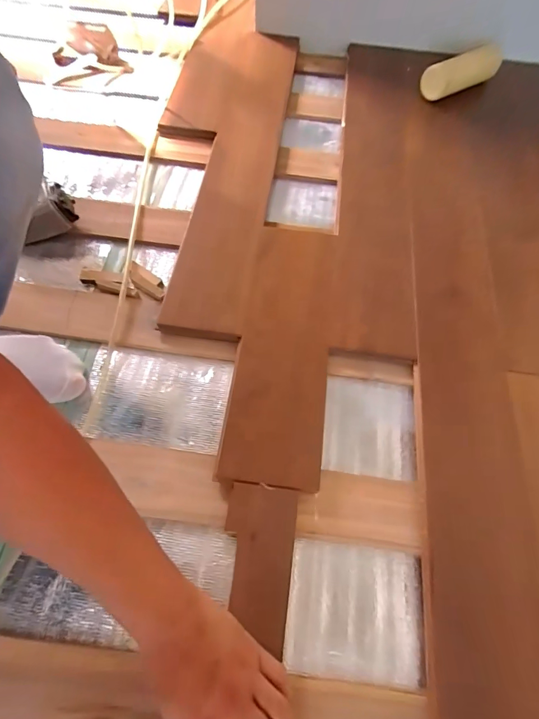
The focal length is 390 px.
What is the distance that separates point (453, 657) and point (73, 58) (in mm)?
1215

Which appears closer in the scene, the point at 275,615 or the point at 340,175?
the point at 275,615

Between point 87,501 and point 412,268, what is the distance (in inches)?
21.02

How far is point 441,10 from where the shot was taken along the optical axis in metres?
0.799

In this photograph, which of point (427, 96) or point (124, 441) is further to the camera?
point (427, 96)

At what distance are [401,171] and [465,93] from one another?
1.052 feet

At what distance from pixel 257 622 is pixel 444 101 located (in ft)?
3.296

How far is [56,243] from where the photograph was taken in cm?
63.2

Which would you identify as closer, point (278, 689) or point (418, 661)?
point (278, 689)

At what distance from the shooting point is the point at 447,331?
56.8cm

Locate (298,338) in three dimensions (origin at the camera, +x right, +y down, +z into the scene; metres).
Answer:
(0.042, -0.030, 0.550)

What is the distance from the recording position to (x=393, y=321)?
0.559m

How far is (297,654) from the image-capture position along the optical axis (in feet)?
1.297

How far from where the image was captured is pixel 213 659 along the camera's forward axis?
333 millimetres

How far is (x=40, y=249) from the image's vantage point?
2.078ft

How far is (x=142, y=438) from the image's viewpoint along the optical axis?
497 millimetres

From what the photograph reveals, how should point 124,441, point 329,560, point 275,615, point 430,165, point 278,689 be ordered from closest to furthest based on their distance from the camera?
point 278,689
point 275,615
point 329,560
point 124,441
point 430,165

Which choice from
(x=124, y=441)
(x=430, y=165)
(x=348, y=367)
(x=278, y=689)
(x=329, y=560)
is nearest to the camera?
(x=278, y=689)

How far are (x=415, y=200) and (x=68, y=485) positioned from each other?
0.656 metres

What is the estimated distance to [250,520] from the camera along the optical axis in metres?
0.434

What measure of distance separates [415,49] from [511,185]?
1.534ft

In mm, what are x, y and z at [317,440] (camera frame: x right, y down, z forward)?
(60, 100, 482)

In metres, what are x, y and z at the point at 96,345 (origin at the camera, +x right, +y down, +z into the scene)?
(-0.246, -0.020, 0.553)
